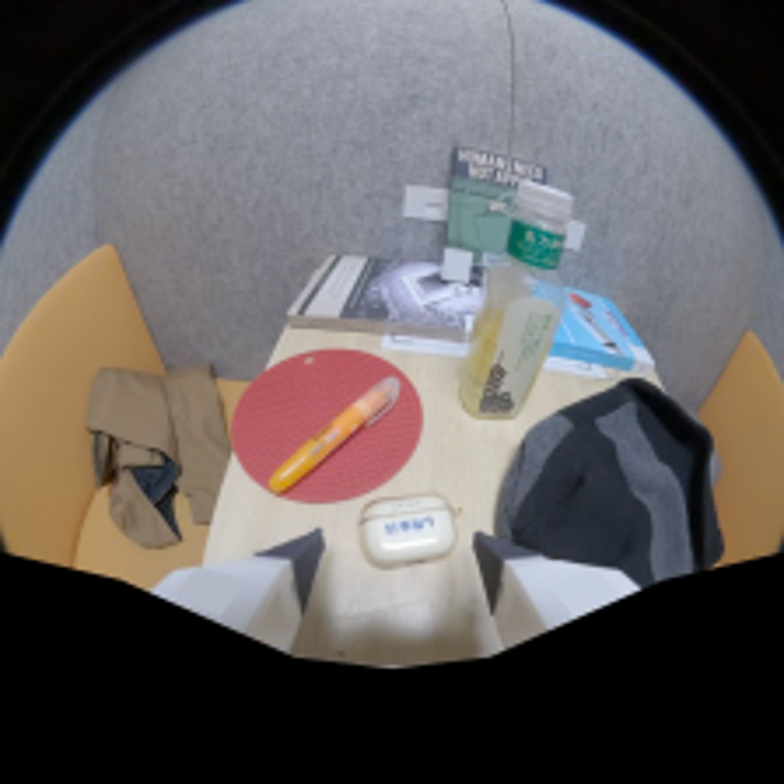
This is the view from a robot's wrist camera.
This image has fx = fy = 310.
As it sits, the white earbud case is 25mm tall.
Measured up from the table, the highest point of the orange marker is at 23mm.
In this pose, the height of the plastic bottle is 193mm.
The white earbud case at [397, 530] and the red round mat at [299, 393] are 165mm apart.
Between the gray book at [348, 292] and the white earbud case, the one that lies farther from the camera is the gray book.
